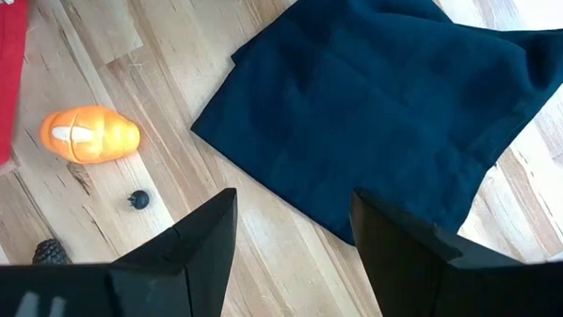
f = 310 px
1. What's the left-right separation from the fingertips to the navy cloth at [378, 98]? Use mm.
78 mm to the right
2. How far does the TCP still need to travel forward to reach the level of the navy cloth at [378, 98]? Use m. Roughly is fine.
0.15 m
